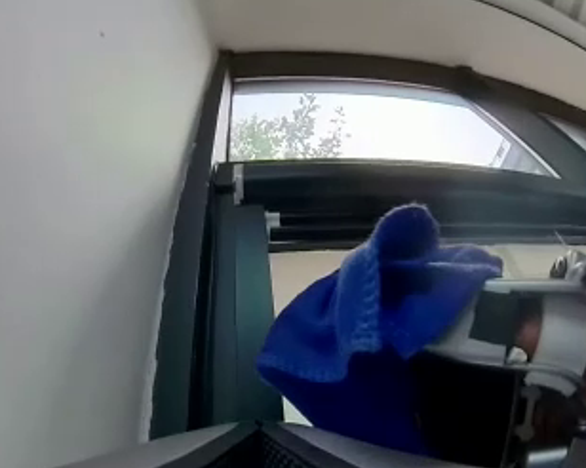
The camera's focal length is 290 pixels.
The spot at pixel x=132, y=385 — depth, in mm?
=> ~145 mm
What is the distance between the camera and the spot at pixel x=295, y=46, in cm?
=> ~98 cm
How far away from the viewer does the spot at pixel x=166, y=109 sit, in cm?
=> ~29 cm
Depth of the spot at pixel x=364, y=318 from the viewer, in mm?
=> ~86 mm
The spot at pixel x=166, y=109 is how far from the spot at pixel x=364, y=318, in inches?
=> ~12 in
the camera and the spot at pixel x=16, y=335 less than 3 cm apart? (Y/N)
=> N
